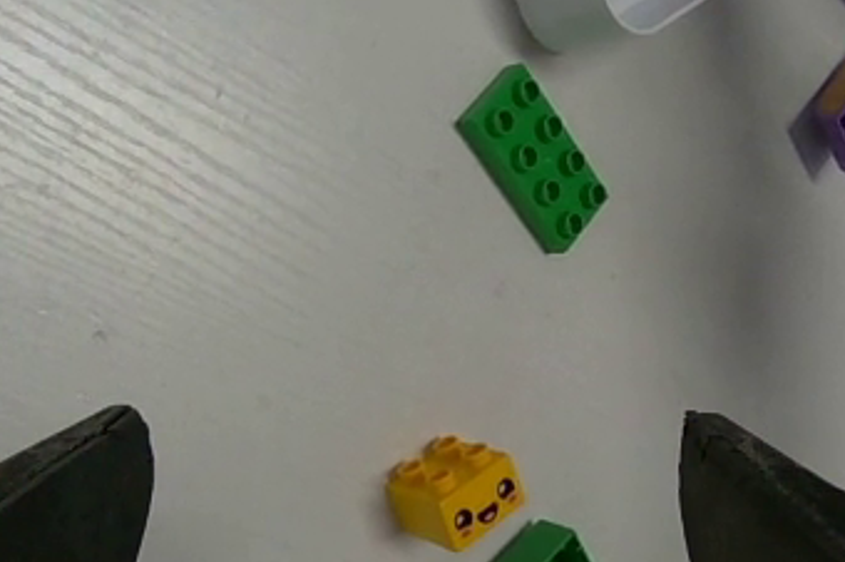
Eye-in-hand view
### Does the green lego at (510, 128) appear on the right-hand side relative to the gripper? Write 1 for yes and 0 for no.
1

### How far apart sideways are the gripper tips and the yellow lego at (451, 493), and in what direction?
0.006 metres right.

### So how far away from us is the green lego at (510, 128) in this picture?
0.338 metres.

### How far ahead along the tool axis is the yellow lego at (451, 493) from the TCP?
0.072 metres.

